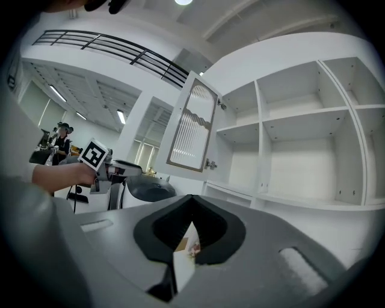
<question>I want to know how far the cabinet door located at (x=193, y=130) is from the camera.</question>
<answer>Looks like 46.9 centimeters.</answer>
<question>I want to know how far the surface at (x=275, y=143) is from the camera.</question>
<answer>Looks like 43.3 centimeters.</answer>
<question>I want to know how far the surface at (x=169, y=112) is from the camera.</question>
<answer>Looks like 196.4 centimeters.</answer>
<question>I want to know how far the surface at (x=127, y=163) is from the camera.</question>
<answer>Looks like 27.8 centimeters.</answer>
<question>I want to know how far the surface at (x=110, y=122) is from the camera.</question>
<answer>Looks like 343.6 centimeters.</answer>
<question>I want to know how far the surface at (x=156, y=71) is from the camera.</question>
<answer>Looks like 148.6 centimeters.</answer>
